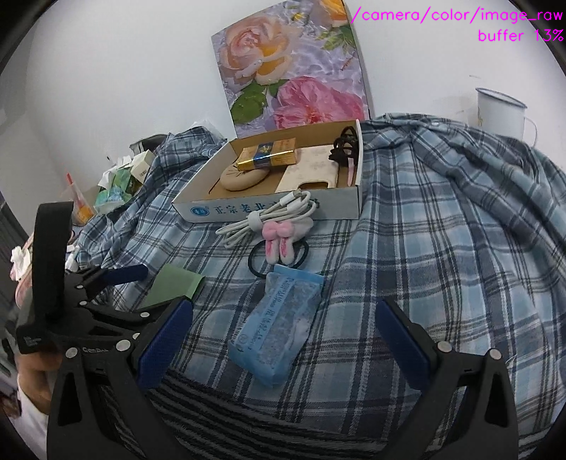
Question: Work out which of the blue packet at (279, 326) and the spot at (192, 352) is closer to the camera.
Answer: The blue packet at (279, 326)

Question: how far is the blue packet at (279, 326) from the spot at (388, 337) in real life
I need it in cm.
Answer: 6.1cm

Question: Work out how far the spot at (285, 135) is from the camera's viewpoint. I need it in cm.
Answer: 33.1cm

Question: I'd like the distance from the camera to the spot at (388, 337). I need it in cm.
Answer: 8.5cm

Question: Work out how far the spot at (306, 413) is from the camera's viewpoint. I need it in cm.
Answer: 9.6cm

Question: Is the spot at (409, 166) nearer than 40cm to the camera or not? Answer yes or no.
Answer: Yes

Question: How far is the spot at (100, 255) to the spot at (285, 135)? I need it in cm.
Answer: 41.1cm

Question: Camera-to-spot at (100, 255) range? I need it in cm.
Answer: 31.0cm

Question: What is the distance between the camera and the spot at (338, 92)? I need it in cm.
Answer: 30.3cm

